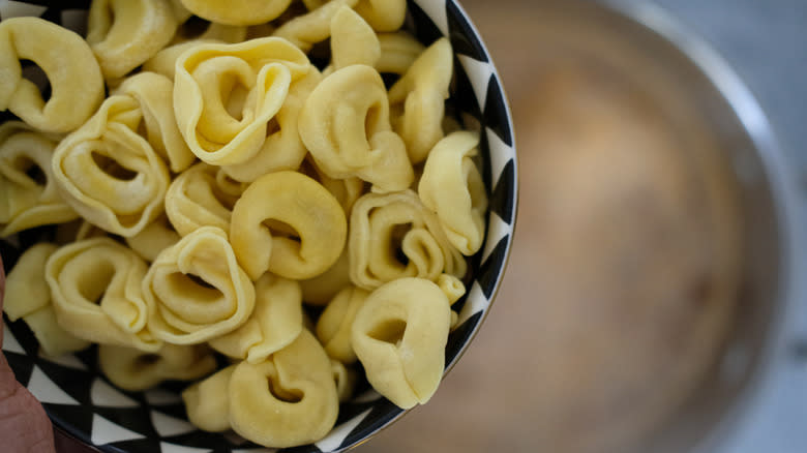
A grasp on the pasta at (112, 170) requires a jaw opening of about 2.5 cm.
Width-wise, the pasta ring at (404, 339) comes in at 2.1 cm.
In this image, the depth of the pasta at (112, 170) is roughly 23.6 cm.
